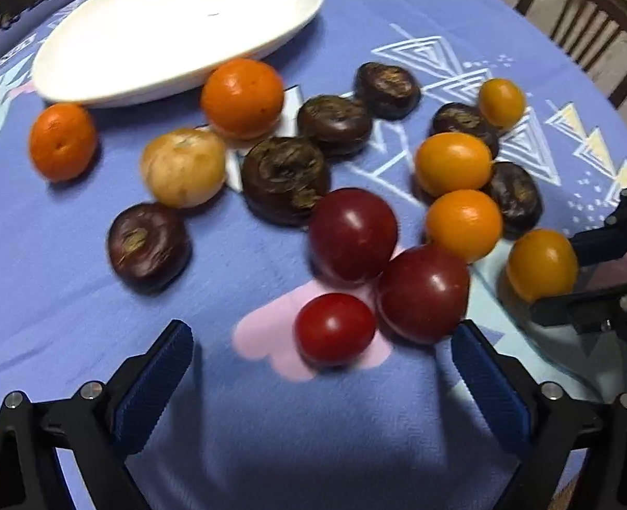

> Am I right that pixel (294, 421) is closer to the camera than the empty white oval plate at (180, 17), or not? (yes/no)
yes
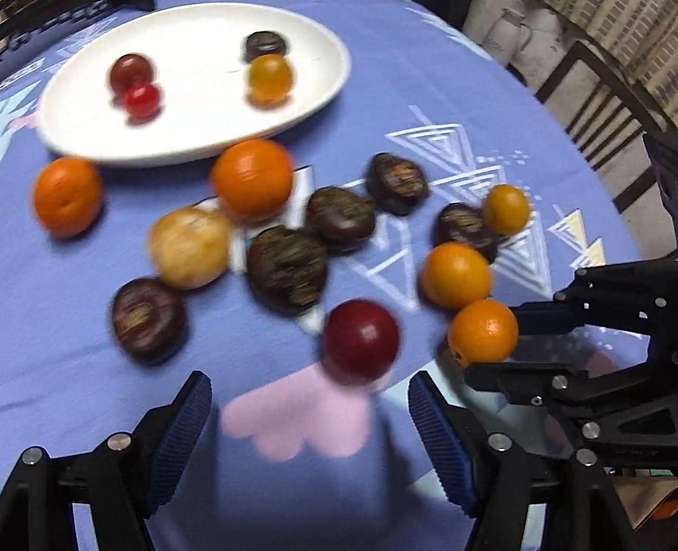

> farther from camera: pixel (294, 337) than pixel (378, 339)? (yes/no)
yes
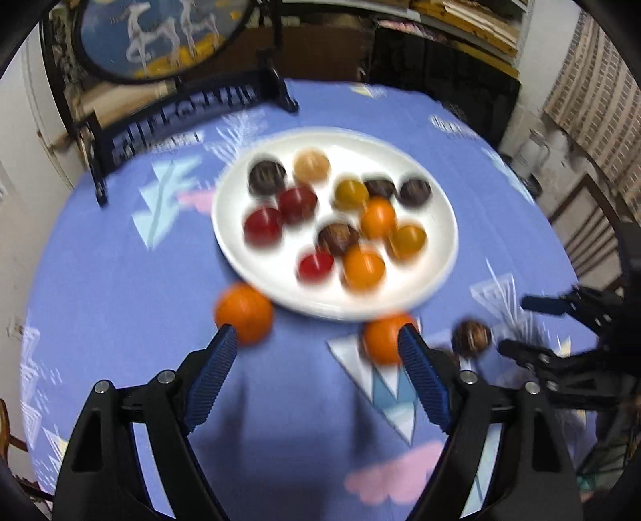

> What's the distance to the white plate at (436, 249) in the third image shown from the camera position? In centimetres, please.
approximately 23.2 cm
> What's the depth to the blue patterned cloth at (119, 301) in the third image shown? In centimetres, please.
approximately 19.3 cm
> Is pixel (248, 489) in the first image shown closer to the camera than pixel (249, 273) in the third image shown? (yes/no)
yes
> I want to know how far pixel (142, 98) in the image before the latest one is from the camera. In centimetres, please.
approximately 16.9 cm
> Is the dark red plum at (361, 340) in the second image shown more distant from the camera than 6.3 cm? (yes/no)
yes
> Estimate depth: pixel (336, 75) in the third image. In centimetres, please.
approximately 89.8 cm
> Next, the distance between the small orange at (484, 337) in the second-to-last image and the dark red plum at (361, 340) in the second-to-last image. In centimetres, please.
approximately 5.9 cm
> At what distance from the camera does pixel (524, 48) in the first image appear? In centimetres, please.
approximately 23.7 cm
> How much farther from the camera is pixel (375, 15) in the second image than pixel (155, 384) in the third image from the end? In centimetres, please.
26.4 cm
